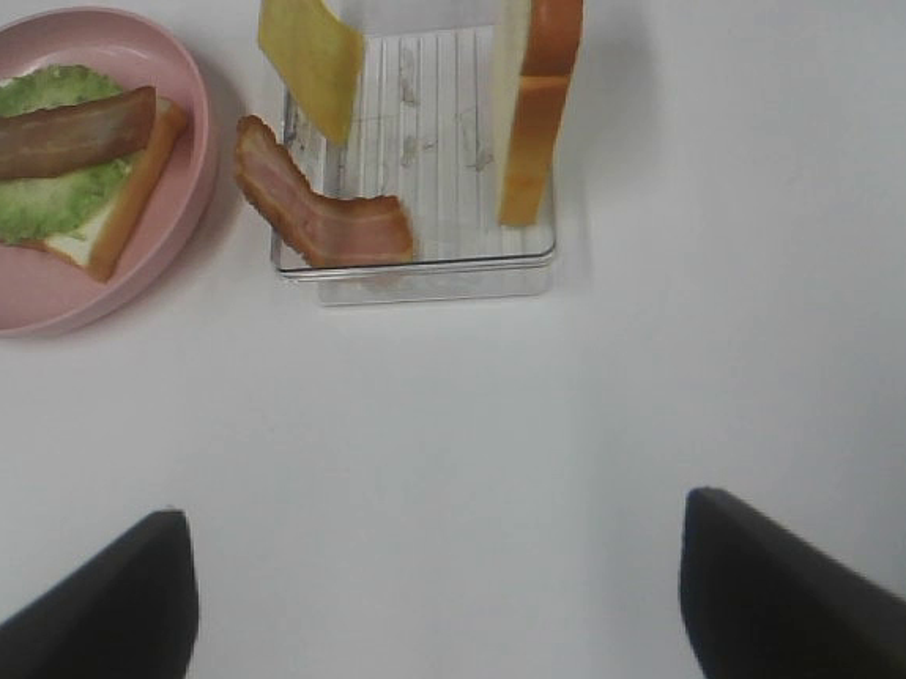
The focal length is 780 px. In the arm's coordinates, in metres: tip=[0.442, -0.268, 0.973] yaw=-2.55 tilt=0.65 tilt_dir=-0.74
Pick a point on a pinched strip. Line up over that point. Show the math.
Pinched strip: at (52, 142)
Where the gripper would land: (508, 559)
Error right in the picture ≈ -0.242 m
Error up in the picture ≈ 0.221 m
Picture right, in the arm's axes = (cos(yaw), sin(yaw)) = (cos(-2.55), sin(-2.55)) = (-0.830, -0.558)
Picture up, in the arm's axes = (-sin(yaw), cos(yaw)) = (0.558, -0.830)
Move = error right × picture right + error up × picture up = -0.242 × (-0.830, -0.558) + 0.221 × (0.558, -0.830) = (0.324, -0.048) m
Goal = tip + move = (0.442, -0.268) + (0.324, -0.048) = (0.766, -0.316) m
Length of the move = √(0.324² + (-0.048)²) = 0.328 m
Lined up before moving (within 0.02 m)? 0.328 ≥ 0.02, so no
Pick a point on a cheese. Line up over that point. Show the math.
Cheese: at (311, 48)
Where the gripper would land: (508, 559)
Error right in the picture ≈ -0.093 m
Error up in the picture ≈ 0.255 m
Picture right, in the arm's axes = (cos(yaw), sin(yaw)) = (cos(-2.55), sin(-2.55)) = (-0.830, -0.558)
Picture up, in the arm's axes = (-sin(yaw), cos(yaw)) = (0.558, -0.830)
Move = error right × picture right + error up × picture up = -0.093 × (-0.830, -0.558) + 0.255 × (0.558, -0.830) = (0.219, -0.160) m
Goal = tip + move = (0.442, -0.268) + (0.219, -0.160) = (0.661, -0.428) m
Length of the move = √(0.219² + (-0.160)²) = 0.271 m
Lined up before moving (within 0.02 m)? 0.271 ≥ 0.02, so no
